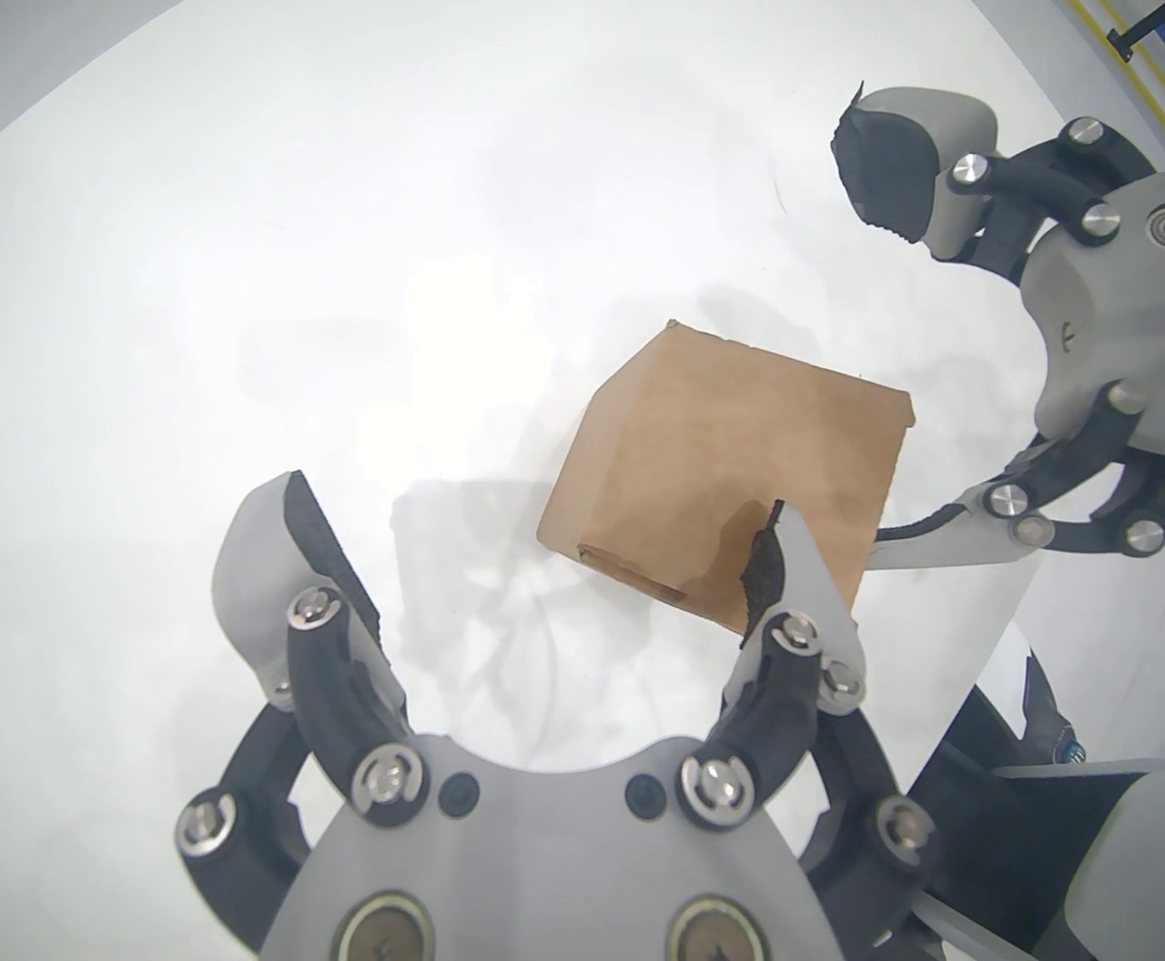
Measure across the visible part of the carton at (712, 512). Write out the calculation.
Physical size ≈ 8.2 cm
Edges: (681, 609), (766, 351)
Apparent size = √((766 - 681)² + (609 - 351)²) = 272 px
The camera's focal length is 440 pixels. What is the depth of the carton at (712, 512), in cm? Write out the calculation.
Depth = focal length × physical size / apparent size = 440 × 8.2 / 272 = 13.3 cm
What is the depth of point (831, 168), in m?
0.259
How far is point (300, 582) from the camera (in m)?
0.080
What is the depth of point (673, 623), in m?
0.217
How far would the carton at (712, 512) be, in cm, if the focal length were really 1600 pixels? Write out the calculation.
Depth = focal length × physical size / apparent size = 1600 × 8.2 / 272 = 48.2 cm
